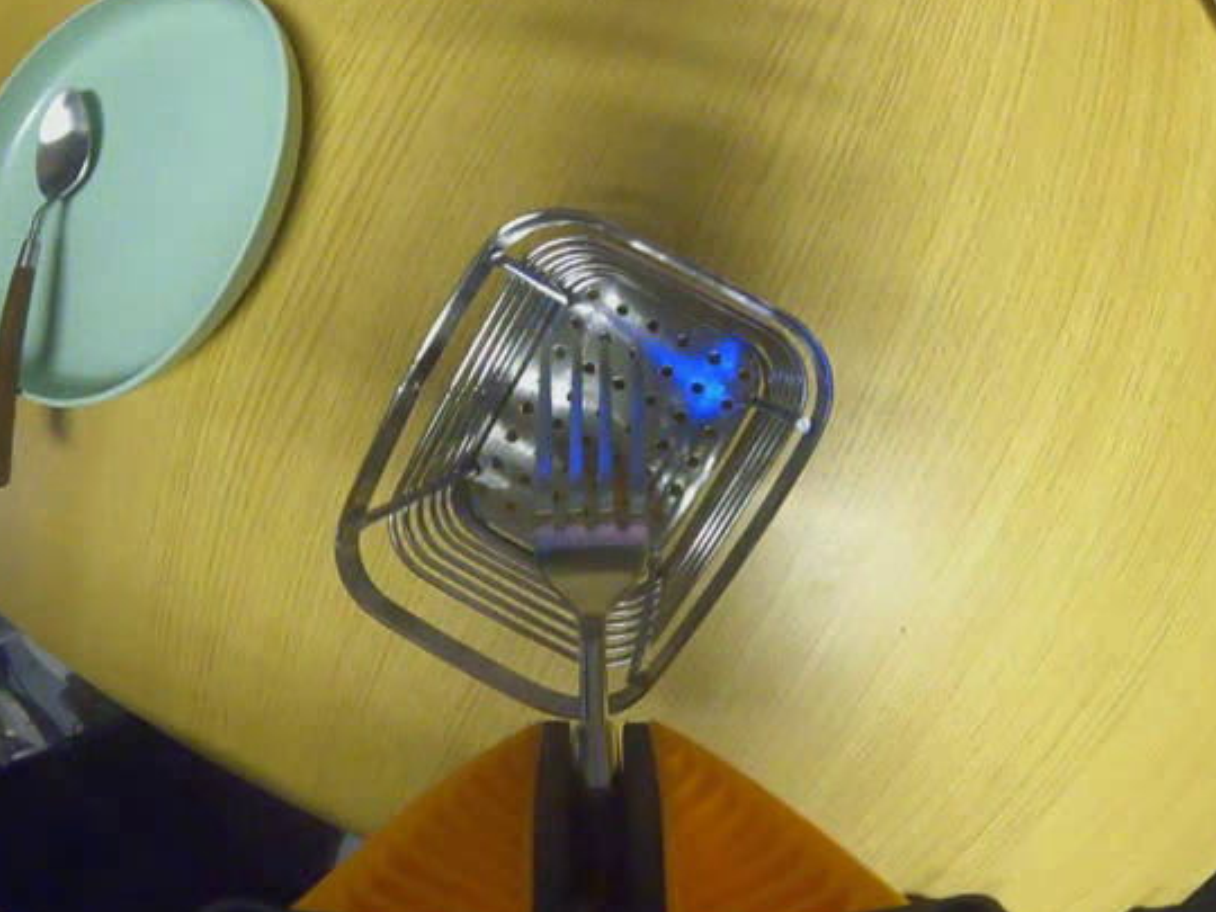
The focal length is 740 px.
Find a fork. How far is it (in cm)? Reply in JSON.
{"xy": [593, 550], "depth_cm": 15.4}
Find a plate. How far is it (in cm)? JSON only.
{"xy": [183, 61], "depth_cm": 22.7}
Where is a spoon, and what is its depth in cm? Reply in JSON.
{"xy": [73, 106], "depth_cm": 23.2}
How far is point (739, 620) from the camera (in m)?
0.237
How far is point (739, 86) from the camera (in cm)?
21.7
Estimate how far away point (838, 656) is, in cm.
23.4
